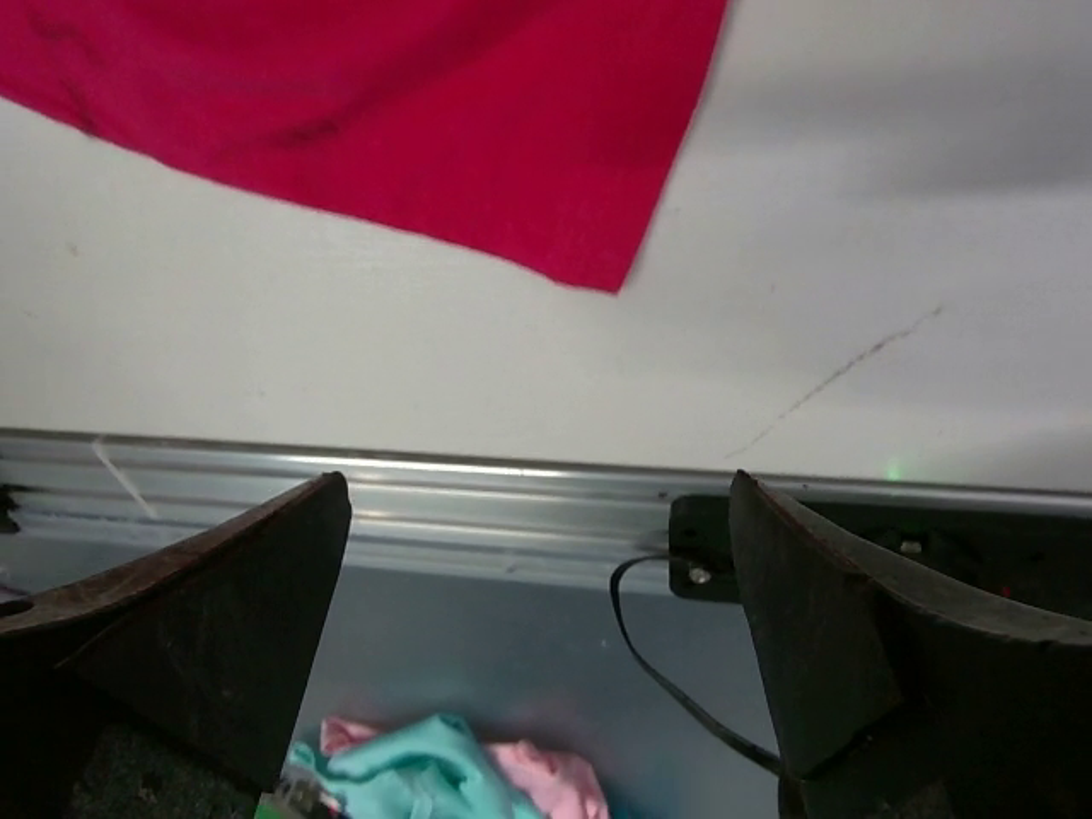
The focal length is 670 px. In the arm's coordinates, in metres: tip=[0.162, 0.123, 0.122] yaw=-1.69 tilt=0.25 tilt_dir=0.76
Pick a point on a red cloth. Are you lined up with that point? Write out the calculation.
Red cloth: pixel (509, 128)
Spot straight below the gripper: (607, 261)
Error right in the image ≈ -0.031 m
Error up in the image ≈ 0.043 m
Image right, in the arm's axes = (cos(yaw), sin(yaw)) = (cos(-1.69), sin(-1.69)) = (-0.119, -0.993)
Image up, in the arm's axes = (-sin(yaw), cos(yaw)) = (0.993, -0.119)
Move = error right · image right + error up · image up = -0.031 · (-0.119, -0.993) + 0.043 · (0.993, -0.119) = (0.046, 0.026) m
New position = tip + move = (0.162, 0.123) + (0.046, 0.026) = (0.208, 0.149) m
Length of the move = √(0.046² + 0.026²) = 0.053 m
Lined up (within 0.02 m)? 0.053 ≥ 0.02, so no
